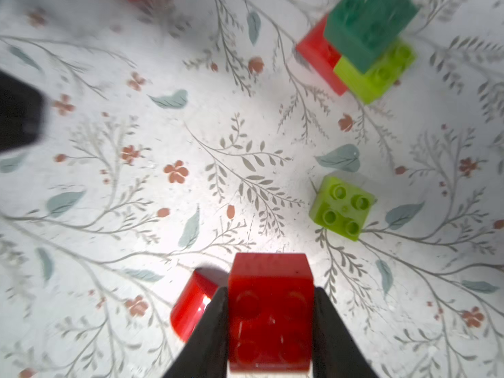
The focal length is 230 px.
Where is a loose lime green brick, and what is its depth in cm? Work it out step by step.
Pixel: (341, 210)
Endpoints: (330, 230), (352, 184)
Size in pixels = sqrt((352 - 330)**2 + (230 - 184)**2) = 51 px
Physical size ~ 3.2 cm
Distance from the camera = focal length * physical size / size in pixels = 230 * 3.2 / 51 = 14.4 cm
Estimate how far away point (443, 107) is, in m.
0.17
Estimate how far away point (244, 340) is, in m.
0.08
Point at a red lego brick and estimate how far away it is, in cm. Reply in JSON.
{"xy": [269, 308], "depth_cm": 8.5}
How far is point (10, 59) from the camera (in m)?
0.16
